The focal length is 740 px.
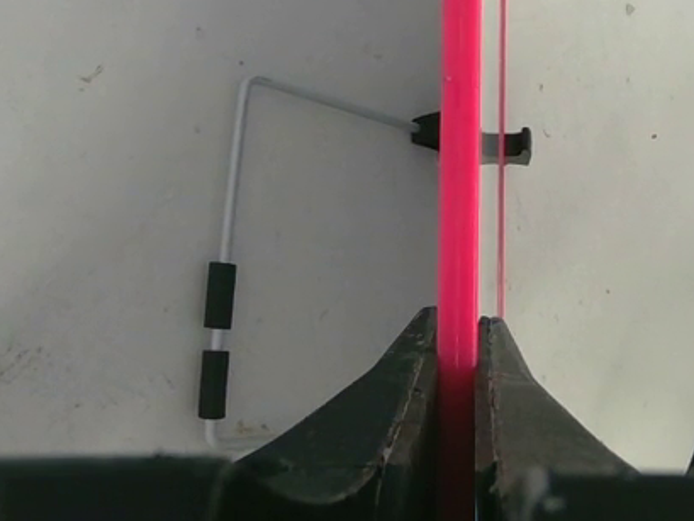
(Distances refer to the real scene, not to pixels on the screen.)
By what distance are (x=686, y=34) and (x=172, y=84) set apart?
455mm

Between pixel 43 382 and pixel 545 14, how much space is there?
13.60 inches

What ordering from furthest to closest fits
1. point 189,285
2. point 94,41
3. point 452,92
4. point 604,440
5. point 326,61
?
point 604,440 → point 326,61 → point 189,285 → point 94,41 → point 452,92

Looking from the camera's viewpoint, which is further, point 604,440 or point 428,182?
point 604,440

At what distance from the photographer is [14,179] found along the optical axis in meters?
0.265

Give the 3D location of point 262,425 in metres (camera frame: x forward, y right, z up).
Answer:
(0.323, -0.034, -0.069)

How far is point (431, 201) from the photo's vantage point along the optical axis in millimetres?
385

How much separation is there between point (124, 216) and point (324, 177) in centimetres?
9.2

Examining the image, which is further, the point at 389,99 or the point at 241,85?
the point at 389,99

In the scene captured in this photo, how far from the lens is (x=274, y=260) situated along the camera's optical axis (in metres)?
0.327

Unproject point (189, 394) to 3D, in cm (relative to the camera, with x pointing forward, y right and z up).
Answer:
(30.4, -5.9, -5.2)

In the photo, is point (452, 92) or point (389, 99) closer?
point (452, 92)

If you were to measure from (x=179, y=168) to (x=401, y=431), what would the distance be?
0.757ft

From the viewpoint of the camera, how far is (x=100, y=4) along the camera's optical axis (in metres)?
0.281

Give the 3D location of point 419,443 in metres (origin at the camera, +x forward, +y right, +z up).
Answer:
(0.092, 0.009, -0.023)

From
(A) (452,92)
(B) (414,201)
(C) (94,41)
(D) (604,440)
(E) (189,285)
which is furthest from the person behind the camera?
(D) (604,440)

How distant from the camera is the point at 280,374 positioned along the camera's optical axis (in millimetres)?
329

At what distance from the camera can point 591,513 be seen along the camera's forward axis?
0.101ft

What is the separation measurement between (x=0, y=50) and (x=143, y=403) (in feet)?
0.430

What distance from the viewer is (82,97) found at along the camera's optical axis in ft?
0.912

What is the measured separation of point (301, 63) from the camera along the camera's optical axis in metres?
0.334

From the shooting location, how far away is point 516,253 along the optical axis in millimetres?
429

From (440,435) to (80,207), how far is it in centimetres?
20.2
